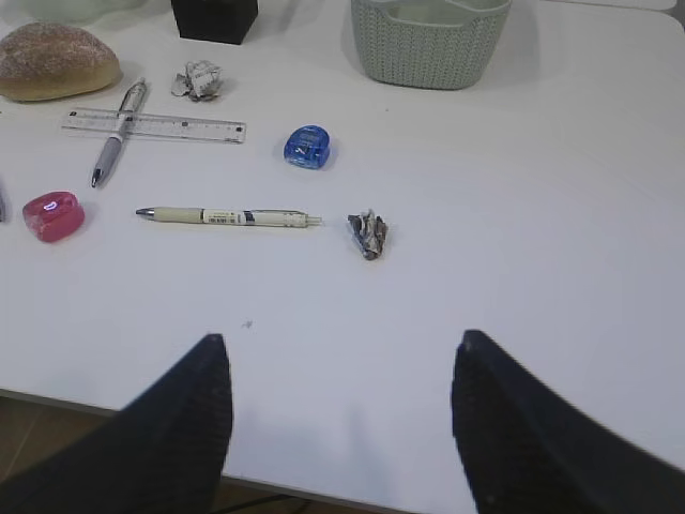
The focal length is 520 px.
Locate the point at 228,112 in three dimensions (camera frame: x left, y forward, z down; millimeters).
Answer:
(113, 512, -121)

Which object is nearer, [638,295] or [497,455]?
[497,455]

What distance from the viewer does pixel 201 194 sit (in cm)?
44.4

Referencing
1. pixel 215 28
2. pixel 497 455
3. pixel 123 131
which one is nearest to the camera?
pixel 497 455

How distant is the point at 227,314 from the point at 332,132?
209 mm

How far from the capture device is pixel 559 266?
0.400m

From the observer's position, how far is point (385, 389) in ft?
1.113

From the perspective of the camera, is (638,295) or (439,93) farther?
(439,93)

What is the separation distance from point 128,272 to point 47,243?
74 mm

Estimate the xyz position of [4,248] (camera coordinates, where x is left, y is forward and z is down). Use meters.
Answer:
(0.261, 0.407, 0.009)

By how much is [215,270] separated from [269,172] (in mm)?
108

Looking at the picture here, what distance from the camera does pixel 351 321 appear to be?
0.369 meters

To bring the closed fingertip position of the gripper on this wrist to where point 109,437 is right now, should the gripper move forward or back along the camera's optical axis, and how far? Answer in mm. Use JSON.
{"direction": "back", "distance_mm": 43}

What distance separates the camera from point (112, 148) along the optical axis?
46.6 cm

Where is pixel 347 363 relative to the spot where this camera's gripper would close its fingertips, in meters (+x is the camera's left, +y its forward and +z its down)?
(-0.003, 0.229, 0.059)

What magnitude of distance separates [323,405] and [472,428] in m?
0.240

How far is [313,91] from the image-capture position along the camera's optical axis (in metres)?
0.535

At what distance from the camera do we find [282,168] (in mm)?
465

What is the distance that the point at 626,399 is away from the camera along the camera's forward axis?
0.336 m

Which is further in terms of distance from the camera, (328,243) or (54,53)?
(54,53)

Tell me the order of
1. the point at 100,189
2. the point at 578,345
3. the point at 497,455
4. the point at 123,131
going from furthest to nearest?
the point at 123,131 → the point at 100,189 → the point at 578,345 → the point at 497,455

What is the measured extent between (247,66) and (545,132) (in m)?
0.309

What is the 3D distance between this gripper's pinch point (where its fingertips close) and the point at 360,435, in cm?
22.2

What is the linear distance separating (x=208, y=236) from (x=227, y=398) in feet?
1.037

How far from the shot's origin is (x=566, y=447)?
0.074 m

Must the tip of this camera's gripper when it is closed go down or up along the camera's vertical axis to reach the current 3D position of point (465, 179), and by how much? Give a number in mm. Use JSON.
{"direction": "up", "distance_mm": 76}

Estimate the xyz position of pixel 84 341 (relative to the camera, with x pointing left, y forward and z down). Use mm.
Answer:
(177, 360, 71)
